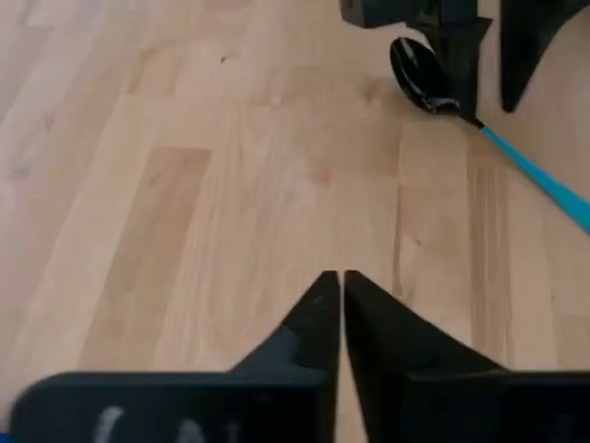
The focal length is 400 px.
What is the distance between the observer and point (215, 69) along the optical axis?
1.106 feet

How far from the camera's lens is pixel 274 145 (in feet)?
0.973

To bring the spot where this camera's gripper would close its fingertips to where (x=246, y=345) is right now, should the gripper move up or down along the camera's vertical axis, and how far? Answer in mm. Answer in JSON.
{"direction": "down", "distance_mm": 53}

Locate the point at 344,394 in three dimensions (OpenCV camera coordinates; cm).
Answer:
(2.8, 9.6, 21.9)

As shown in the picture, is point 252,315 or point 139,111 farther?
point 139,111

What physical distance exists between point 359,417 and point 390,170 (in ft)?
0.522

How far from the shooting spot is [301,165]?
0.287 meters

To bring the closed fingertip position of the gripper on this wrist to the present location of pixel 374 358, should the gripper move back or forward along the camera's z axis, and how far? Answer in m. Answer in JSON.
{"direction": "back", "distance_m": 0.037}

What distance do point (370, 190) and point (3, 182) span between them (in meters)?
0.278

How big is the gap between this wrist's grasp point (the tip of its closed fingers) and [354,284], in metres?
0.014

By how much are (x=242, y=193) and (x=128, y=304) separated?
0.104m

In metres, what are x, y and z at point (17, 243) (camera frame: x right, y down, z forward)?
(-0.196, 0.015, 0.284)

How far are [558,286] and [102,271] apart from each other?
0.288 m

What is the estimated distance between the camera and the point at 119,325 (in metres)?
0.250

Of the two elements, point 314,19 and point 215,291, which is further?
point 314,19

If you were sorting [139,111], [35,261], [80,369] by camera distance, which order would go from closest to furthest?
1. [80,369]
2. [35,261]
3. [139,111]

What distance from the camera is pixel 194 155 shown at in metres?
0.300

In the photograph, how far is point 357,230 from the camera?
10.26 inches

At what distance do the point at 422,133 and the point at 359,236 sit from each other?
9.4 centimetres

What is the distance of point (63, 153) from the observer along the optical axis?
1.032 ft

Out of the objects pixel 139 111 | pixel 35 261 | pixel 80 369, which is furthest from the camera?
pixel 139 111

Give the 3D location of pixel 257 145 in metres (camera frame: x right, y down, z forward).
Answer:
(-0.028, -0.056, 0.298)

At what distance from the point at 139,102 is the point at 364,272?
22.9 cm

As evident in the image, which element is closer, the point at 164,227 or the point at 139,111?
the point at 164,227

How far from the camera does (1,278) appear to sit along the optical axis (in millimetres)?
273

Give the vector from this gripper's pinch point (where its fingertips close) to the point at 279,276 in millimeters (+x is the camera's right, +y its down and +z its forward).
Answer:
(-22, 14, 144)

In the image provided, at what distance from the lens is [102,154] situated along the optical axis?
1.016 ft
